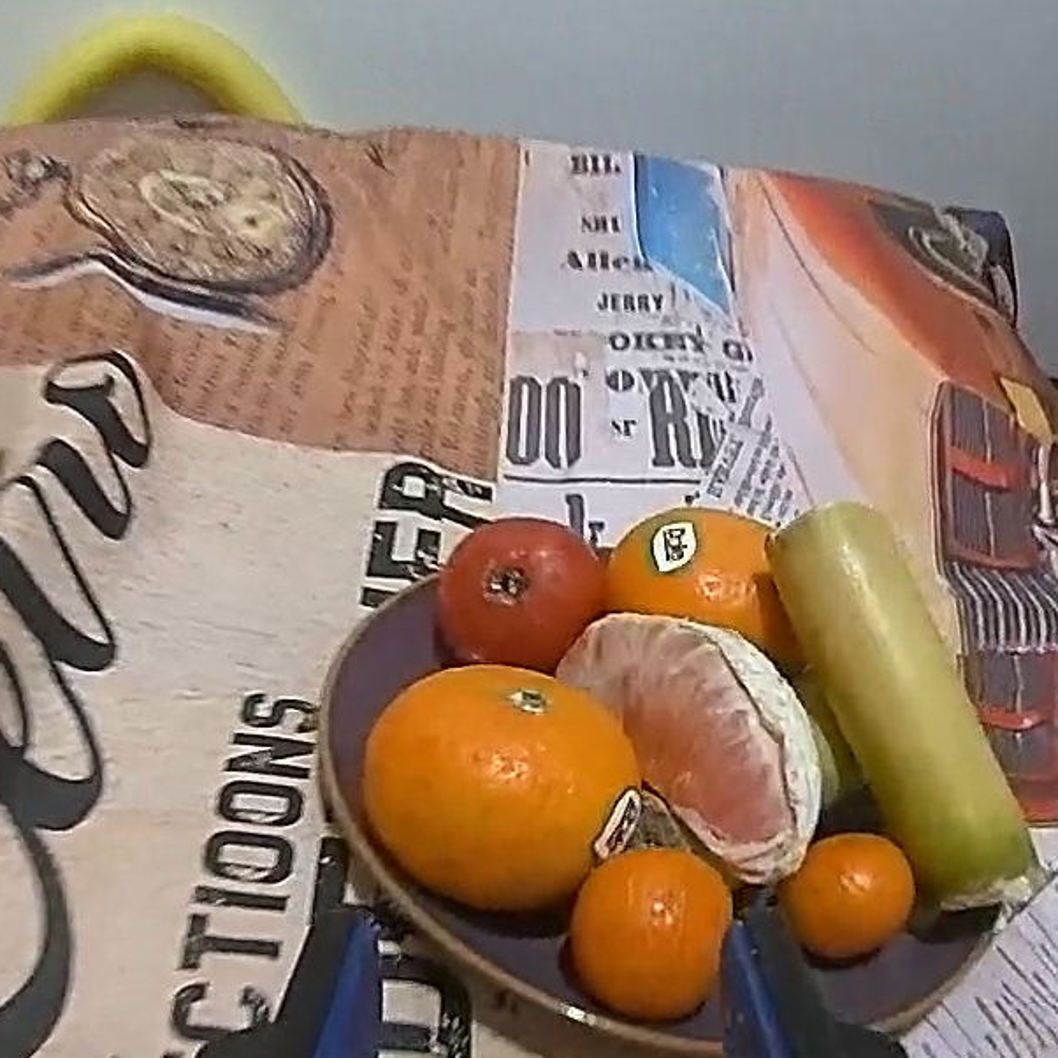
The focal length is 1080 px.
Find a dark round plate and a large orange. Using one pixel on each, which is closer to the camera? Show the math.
Dark round plate: pixel (392, 649), depth: about 30.5 cm
Large orange: pixel (489, 775), depth: about 22.8 cm
Comparison: 22.8 < 30.5
Closer to the camera: large orange
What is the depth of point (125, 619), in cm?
30.9
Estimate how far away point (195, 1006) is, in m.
0.23
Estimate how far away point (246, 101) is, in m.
1.08
